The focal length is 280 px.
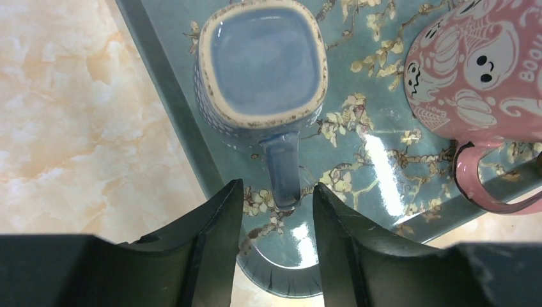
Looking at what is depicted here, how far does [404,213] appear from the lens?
195mm

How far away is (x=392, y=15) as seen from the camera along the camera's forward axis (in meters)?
0.186

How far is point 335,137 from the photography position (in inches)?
7.34

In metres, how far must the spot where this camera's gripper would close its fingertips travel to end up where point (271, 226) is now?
0.047

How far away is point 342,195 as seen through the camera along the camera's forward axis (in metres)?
0.189

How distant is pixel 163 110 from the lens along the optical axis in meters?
0.179

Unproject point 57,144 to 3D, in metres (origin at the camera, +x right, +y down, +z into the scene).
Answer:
(-0.138, -0.006, 0.173)

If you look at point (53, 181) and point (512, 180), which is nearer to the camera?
point (53, 181)

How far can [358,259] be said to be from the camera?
67 mm

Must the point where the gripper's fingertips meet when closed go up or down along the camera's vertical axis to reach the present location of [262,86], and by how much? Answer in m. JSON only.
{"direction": "up", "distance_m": 0.044}

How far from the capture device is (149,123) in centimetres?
17.9

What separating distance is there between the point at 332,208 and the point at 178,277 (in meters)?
0.064

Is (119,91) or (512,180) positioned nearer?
(119,91)

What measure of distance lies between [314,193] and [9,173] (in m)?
0.189

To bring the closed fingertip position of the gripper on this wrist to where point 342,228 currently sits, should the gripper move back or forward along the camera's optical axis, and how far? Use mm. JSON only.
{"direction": "back", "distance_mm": 64}

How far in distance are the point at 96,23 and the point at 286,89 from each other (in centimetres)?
14.8

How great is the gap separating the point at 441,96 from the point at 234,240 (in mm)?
138

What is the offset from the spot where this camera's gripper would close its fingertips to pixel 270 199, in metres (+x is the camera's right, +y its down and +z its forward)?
(-0.004, 0.011, 0.035)

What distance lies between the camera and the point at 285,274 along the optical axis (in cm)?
18.6

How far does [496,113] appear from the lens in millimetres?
132

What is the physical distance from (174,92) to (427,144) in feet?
0.574

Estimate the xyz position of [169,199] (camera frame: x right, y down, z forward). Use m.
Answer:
(-0.070, 0.030, 0.182)

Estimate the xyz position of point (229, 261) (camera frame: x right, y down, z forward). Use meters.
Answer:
(-0.018, 0.043, 0.111)

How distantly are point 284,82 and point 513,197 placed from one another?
191mm

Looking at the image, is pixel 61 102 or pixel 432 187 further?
pixel 432 187
